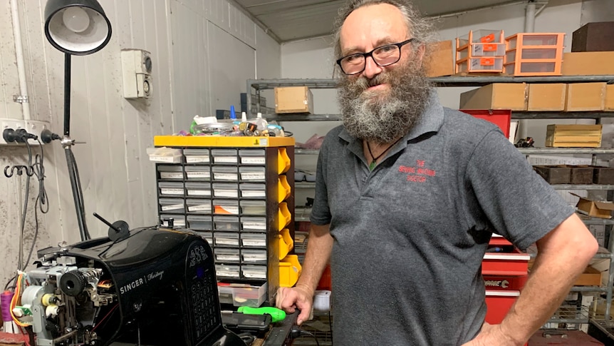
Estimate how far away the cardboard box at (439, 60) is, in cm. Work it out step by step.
Edge pixels: (440, 41), (440, 76)
Actual size ~ 25.4 cm
Size in pixels = 76 - 41 = 35 px
Focal length ~ 360 px
Distance = focal length * actual size / size in pixels = 360 * 25.4 / 35 = 261.3 cm
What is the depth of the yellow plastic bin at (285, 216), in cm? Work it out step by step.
Edge pixels: (281, 202), (281, 230)
Actual size ~ 11.7 cm
Size in pixels = 230 - 202 = 28 px
Distance = focal length * actual size / size in pixels = 360 * 11.7 / 28 = 150.4 cm
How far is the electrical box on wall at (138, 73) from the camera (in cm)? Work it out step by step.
Edge pixels: (135, 48), (138, 98)
Actual size ~ 21.3 cm
Size in pixels = sqrt((138 - 135)**2 + (98 - 48)**2) = 50 px
Distance = focal length * actual size / size in pixels = 360 * 21.3 / 50 = 153.4 cm
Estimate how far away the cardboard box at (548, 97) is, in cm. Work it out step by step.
Edge pixels: (527, 97), (565, 97)
Actual size ~ 25.7 cm
Size in pixels = 565 - 527 = 38 px
Distance = focal length * actual size / size in pixels = 360 * 25.7 / 38 = 243.5 cm
